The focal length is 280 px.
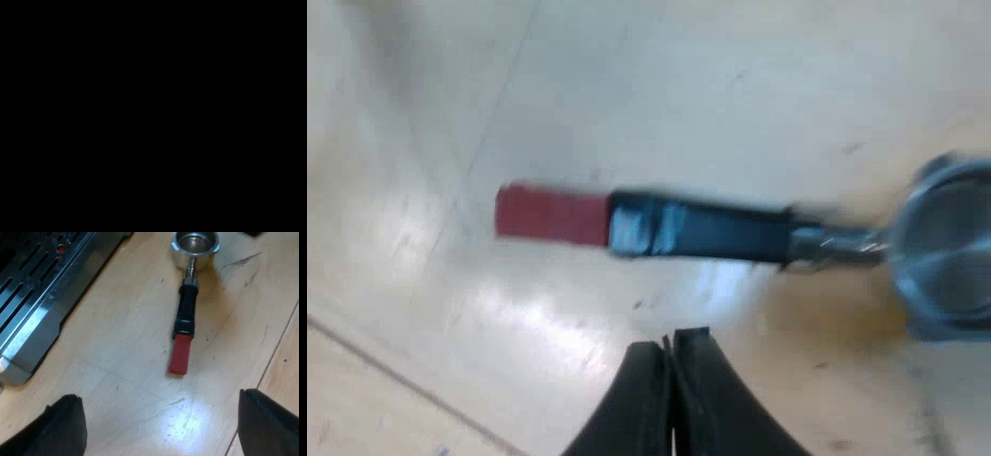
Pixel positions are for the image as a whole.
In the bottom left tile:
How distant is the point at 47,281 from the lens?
325 millimetres

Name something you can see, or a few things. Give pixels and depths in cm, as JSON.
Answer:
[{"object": "pale wooden table", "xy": [116, 372], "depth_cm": 34.7}, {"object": "metal holder", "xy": [186, 311], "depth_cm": 34.6}, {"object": "pale wooden worktop", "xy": [116, 386], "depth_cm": 34.2}, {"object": "steel espresso machine", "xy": [37, 302], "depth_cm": 31.7}]

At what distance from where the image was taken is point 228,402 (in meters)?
0.337

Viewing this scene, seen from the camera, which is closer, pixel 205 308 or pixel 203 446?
pixel 203 446

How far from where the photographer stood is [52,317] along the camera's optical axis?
328mm

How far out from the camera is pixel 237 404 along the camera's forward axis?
0.336m

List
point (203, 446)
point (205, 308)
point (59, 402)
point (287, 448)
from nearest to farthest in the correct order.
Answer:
point (287, 448), point (59, 402), point (203, 446), point (205, 308)

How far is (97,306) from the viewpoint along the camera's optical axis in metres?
0.377

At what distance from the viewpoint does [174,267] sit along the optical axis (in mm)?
398

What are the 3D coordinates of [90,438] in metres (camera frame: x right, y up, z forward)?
(-0.070, -0.099, 0.321)

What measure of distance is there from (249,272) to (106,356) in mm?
228

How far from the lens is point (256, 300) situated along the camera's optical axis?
1.255 feet

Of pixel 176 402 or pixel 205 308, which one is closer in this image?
pixel 176 402

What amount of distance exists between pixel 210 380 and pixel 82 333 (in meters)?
0.172

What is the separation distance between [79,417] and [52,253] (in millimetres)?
280

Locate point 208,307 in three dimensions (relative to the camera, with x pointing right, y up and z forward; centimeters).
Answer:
(7.4, 5.8, 37.8)

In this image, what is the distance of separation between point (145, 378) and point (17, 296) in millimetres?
173

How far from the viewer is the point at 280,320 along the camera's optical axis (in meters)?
0.373
